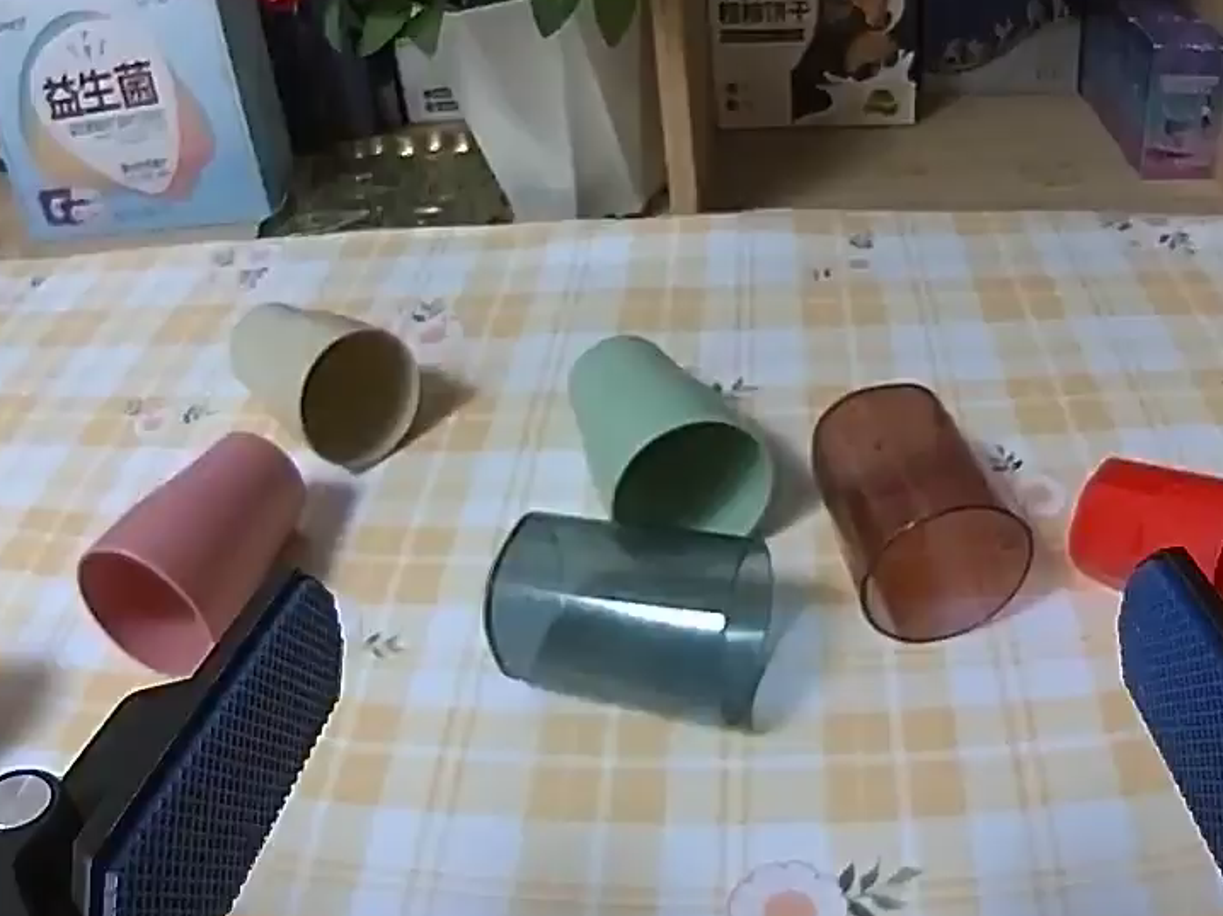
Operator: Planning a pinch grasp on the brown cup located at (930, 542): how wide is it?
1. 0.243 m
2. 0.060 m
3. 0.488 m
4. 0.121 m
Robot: 2
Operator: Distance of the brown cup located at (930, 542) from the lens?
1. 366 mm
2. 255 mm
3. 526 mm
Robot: 1
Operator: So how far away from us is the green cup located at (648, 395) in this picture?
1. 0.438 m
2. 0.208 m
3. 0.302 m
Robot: 1
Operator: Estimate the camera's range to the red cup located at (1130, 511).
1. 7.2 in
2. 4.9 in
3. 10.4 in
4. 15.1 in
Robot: 4
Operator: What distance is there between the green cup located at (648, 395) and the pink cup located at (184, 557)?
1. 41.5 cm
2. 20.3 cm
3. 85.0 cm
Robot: 2
